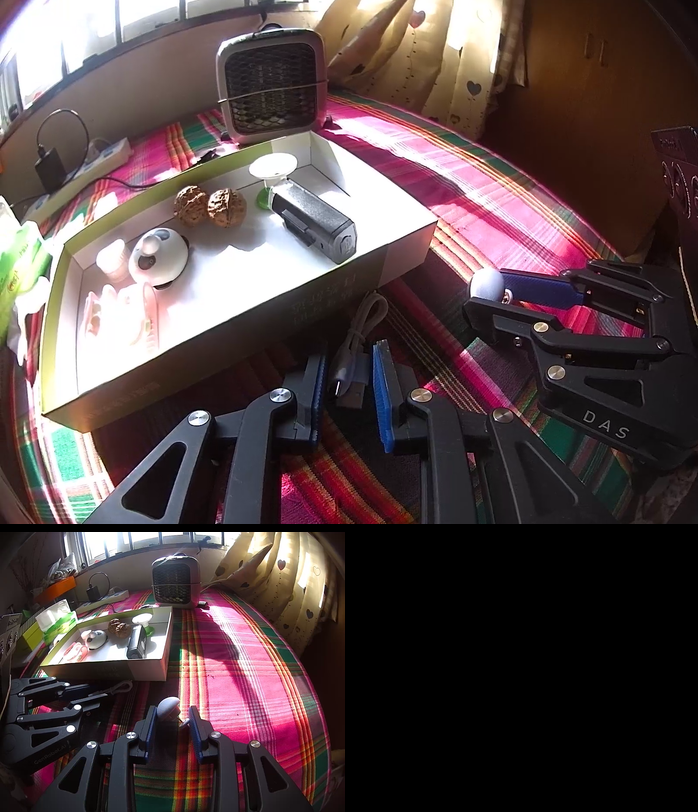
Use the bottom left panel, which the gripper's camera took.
- I'd like to know the width of the pale mushroom-shaped knob seen at (168, 705). (in centimetres)
- 1.9 centimetres
- depth of the box seen at (108, 670)
(in centimetres)
- 14.6 centimetres
